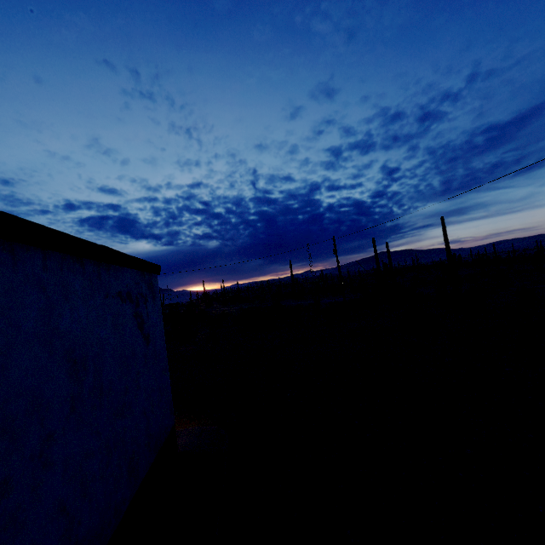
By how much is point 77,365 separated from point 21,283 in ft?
4.44

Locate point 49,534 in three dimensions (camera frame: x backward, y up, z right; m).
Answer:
(-2.84, -2.73, -2.32)

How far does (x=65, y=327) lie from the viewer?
353cm

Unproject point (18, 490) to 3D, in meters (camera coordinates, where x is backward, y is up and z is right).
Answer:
(-2.56, -2.04, -2.38)

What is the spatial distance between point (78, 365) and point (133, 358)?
5.68 feet

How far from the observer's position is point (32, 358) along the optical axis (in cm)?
294

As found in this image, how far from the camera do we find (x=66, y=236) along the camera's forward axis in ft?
12.1

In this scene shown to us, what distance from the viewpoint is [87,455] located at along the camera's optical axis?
360 cm

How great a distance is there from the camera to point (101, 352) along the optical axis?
168 inches

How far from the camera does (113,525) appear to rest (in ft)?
13.0

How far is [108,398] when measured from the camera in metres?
4.29

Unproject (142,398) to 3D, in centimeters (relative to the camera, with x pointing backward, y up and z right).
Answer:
(-552, -254, -263)

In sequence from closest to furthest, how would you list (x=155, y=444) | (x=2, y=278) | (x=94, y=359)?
1. (x=2, y=278)
2. (x=94, y=359)
3. (x=155, y=444)

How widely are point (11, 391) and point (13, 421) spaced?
0.91 ft

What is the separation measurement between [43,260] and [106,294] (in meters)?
1.49

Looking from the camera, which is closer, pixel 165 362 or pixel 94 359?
pixel 94 359

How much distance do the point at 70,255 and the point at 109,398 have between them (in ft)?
7.54

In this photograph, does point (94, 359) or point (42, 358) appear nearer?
point (42, 358)

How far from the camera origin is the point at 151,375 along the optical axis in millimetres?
6129

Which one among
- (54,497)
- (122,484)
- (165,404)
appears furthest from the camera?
(165,404)

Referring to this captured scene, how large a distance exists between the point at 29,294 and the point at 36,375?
2.89 feet

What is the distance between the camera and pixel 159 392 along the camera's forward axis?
21.3 ft

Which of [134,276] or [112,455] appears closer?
[112,455]
